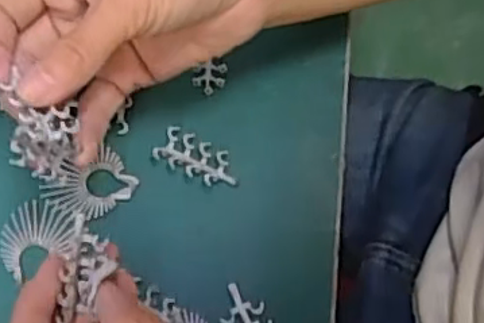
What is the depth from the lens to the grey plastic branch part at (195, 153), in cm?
36.9
